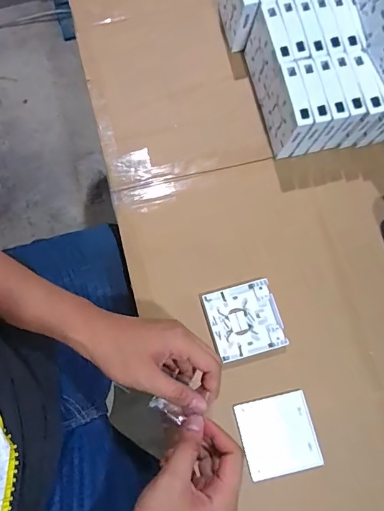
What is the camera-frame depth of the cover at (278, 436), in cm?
46.8
